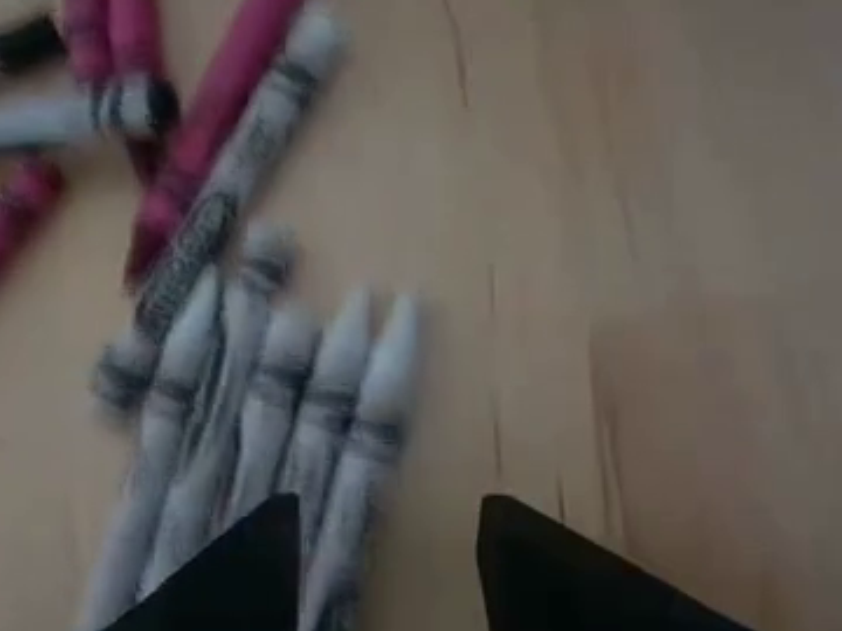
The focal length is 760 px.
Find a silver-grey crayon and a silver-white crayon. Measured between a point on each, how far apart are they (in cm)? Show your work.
Silver-grey crayon: pixel (309, 59), depth ≈ 13.2 cm
Silver-white crayon: pixel (113, 590), depth ≈ 12.5 cm
Offset across the image ≈ 9.7 cm
Depth offset = 13.2 − 12.5 = 0.7 cm
Total distance = √(offset across the image² + depth offset²) = √(9.7² + 0.7²) = 9.7 cm
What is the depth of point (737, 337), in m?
0.116
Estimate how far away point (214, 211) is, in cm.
13.1
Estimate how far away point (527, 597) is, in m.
0.087
